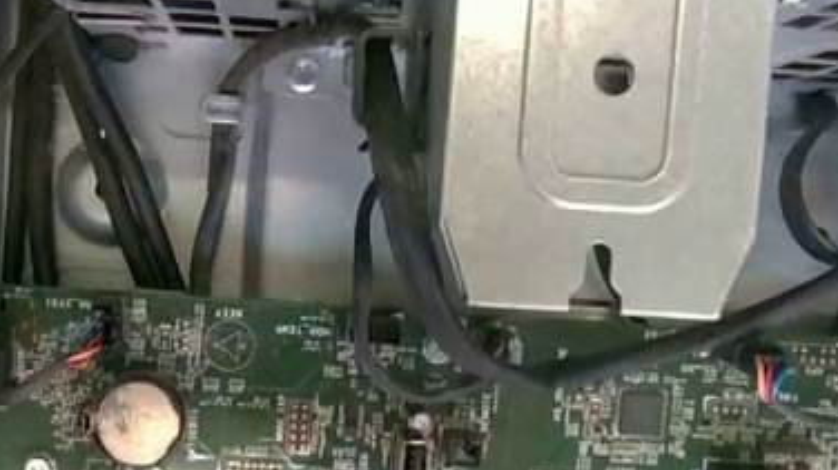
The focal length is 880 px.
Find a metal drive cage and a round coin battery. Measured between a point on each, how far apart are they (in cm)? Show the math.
Metal drive cage: pixel (609, 21), depth ≈ 13.0 cm
Round coin battery: pixel (139, 422), depth ≈ 20.9 cm
Difference across the image ≈ 11.2 cm
Depth difference = 20.9 - 13.0 = 7.9 cm
Straight-line distance = √(difference across the image² + depth difference²) = √(11.2² + 7.9²) = 13.7 cm
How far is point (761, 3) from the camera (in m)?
0.131
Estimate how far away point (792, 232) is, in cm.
20.8
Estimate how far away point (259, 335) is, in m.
0.215
